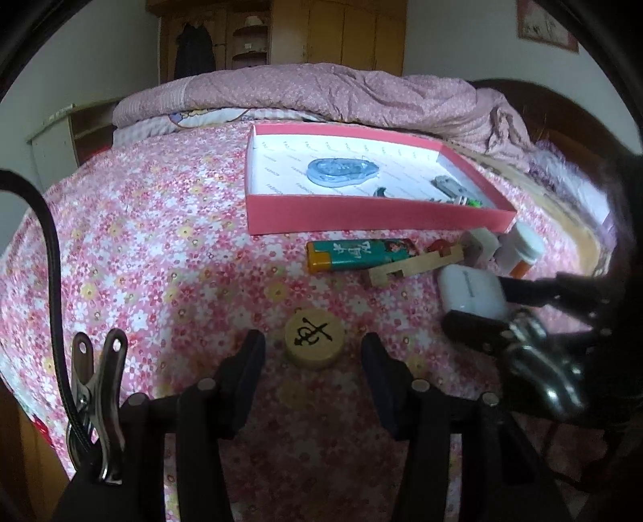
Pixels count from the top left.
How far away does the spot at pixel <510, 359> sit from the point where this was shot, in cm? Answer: The camera is 7.8 centimetres from the spot at pixel <510, 359>.
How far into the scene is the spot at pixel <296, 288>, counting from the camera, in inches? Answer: Roughly 5.8 inches from the viewpoint.
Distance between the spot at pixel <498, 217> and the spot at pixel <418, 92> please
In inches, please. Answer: Approximately 28.6 inches.
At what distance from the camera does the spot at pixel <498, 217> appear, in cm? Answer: Its depth is about 19.6 centimetres.
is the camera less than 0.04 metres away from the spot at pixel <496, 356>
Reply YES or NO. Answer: NO
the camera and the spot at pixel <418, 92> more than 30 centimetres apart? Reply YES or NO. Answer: YES
